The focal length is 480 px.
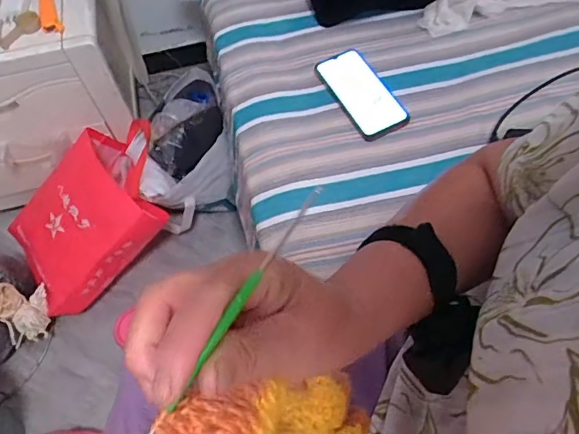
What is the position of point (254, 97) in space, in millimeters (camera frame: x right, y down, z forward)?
(-57, -194, 777)

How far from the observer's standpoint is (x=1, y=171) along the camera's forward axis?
114.3cm

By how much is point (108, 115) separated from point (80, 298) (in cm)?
40.8

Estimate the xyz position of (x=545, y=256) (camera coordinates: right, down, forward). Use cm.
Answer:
(14.9, 2.3, 28.8)

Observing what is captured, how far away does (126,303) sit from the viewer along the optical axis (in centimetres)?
114.9

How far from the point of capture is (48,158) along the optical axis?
110.9 cm

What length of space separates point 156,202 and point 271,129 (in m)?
0.416

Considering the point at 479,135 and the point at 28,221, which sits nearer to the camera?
the point at 479,135

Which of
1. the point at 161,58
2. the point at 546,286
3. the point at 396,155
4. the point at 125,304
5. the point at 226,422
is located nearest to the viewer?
the point at 226,422

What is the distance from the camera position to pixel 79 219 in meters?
1.010

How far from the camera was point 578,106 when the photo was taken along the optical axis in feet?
1.046

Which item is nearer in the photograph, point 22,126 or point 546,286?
point 546,286

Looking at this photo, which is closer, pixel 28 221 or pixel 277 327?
pixel 277 327

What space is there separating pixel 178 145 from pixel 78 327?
18.99 inches

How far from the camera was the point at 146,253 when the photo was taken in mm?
1184

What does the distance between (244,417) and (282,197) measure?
480 mm

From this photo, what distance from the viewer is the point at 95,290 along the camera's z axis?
3.458 feet

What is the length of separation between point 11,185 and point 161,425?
3.903 ft

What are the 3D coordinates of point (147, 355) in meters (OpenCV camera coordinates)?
(-0.060, 0.058, 0.204)

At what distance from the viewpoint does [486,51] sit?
2.759 feet

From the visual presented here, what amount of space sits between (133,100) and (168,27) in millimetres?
241

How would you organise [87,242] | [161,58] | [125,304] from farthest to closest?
[161,58] > [125,304] > [87,242]

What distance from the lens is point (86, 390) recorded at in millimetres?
1072
